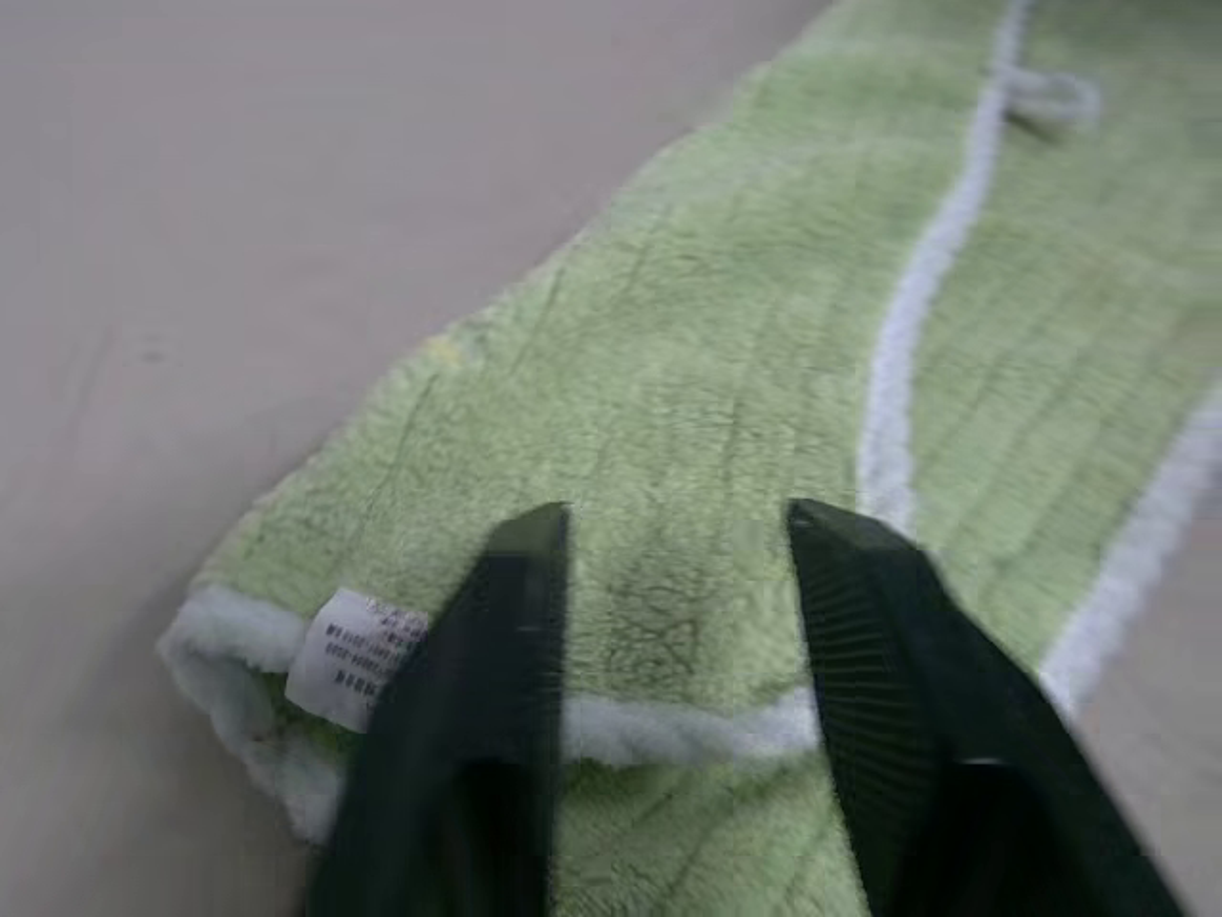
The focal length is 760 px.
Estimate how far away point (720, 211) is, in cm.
15.9
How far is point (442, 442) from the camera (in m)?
0.13
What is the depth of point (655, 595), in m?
0.12
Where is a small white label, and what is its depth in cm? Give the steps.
Position in the image: (354, 654)
Endpoints: (313, 713), (384, 602)
Span in pixels = √((384 - 313)² + (713 - 602)²) = 132 px
True span ≈ 1.8 cm
Depth = focal length × true span / span in pixels = 760 × 1.8 / 132 = 10.4 cm
